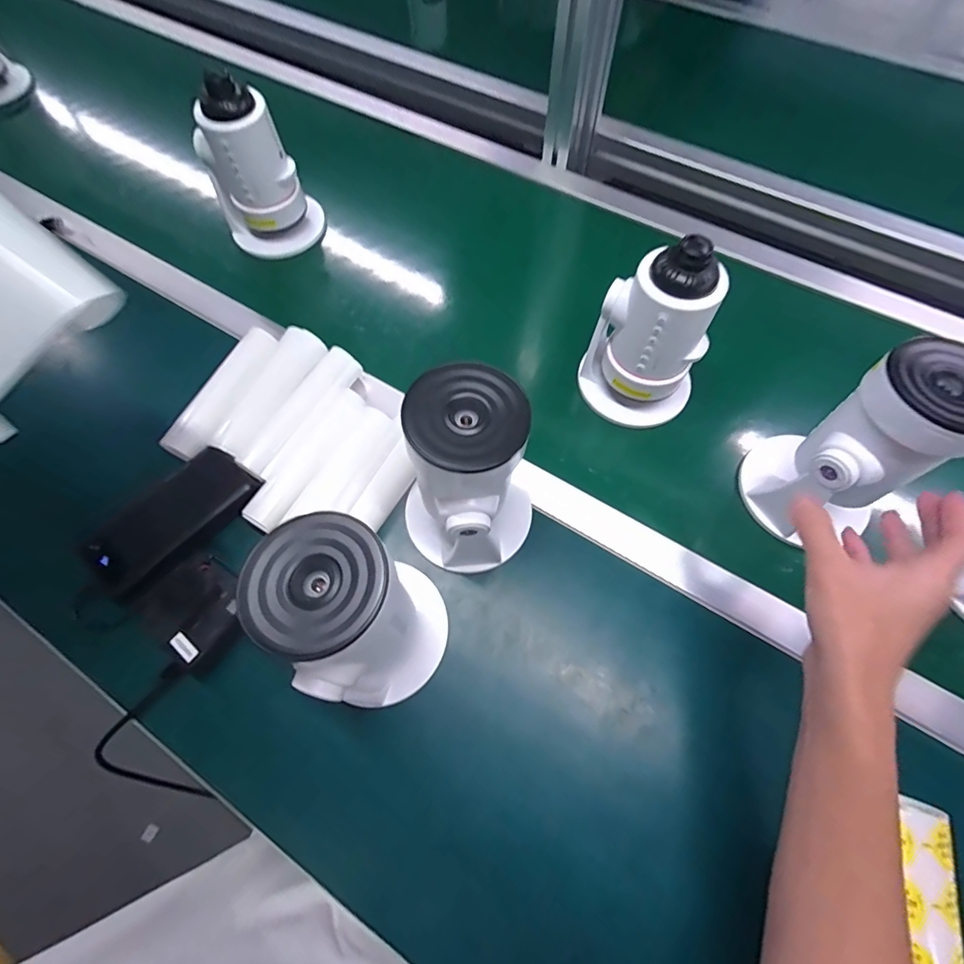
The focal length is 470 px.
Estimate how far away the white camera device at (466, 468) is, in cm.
38.5
